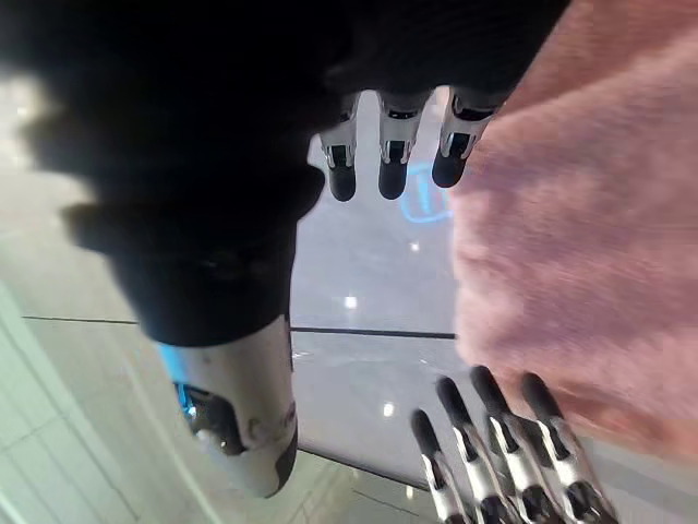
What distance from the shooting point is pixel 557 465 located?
0.166 metres

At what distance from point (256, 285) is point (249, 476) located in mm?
47

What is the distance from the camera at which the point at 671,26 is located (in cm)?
14.0

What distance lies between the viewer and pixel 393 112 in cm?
12.7

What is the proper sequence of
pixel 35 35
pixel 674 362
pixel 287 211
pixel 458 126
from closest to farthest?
pixel 35 35 → pixel 287 211 → pixel 458 126 → pixel 674 362

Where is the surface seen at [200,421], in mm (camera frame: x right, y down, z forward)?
(-27, 28, 63)

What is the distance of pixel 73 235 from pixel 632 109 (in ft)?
0.745

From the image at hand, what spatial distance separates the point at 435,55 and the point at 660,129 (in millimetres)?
169

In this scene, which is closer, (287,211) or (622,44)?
(287,211)

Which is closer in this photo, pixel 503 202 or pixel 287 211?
pixel 287 211

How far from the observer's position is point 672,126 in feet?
0.503

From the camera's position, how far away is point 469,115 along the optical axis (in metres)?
0.117

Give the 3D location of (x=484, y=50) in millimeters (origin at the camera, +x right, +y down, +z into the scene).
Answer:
(27, -42, 62)

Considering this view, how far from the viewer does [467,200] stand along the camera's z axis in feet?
0.694

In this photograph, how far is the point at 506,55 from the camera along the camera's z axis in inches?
2.50

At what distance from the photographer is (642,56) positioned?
15.0 centimetres

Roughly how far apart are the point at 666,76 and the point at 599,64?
0.029 metres

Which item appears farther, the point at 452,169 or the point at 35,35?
the point at 452,169

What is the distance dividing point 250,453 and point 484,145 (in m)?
0.200

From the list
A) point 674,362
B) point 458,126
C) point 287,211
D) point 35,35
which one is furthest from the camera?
point 674,362

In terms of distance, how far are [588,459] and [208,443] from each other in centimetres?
27.8

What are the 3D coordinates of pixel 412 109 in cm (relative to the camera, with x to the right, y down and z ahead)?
(2.5, -5.7, 11.5)

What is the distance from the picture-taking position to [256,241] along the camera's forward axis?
2.04 inches
